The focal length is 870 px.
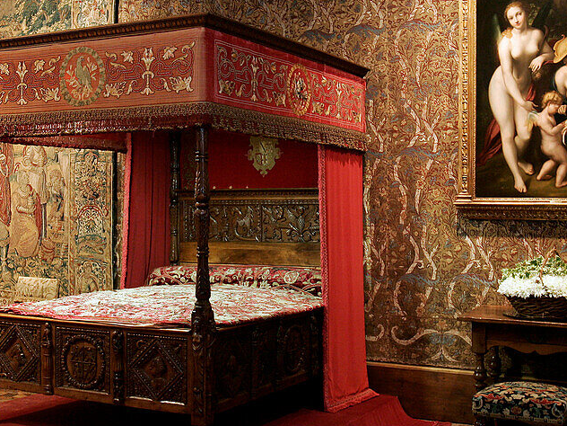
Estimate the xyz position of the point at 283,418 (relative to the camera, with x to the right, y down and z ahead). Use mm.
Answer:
(1, 1433, 6107)

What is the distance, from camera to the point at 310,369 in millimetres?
6482

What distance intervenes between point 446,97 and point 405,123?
38 centimetres

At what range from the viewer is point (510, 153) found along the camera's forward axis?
672 cm

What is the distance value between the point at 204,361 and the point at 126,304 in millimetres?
1185

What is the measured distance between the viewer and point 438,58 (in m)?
7.00

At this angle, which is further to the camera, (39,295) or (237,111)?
(39,295)

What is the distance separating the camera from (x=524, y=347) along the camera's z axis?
238 inches

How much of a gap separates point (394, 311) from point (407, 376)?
0.53 metres

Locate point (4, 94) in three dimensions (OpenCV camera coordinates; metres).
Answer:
(-1.86, -0.79, 5.73)

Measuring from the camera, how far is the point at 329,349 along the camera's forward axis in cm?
647

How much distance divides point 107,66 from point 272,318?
77.7 inches

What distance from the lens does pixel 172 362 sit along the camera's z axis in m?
5.21

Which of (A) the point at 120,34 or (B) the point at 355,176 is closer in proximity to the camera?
(A) the point at 120,34

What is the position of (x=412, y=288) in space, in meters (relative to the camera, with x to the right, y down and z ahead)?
(1.03, 0.60, 7.11)

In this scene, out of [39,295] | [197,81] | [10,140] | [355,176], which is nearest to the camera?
[197,81]

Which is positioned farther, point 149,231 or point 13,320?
point 149,231

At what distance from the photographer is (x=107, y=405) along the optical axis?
6392 mm

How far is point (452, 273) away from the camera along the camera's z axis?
6.96 m

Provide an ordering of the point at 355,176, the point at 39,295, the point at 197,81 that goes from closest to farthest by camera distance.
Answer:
1. the point at 197,81
2. the point at 355,176
3. the point at 39,295

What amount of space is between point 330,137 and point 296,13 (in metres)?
1.54

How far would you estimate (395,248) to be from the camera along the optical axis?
23.5 feet

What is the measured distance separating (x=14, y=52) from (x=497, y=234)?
12.4ft
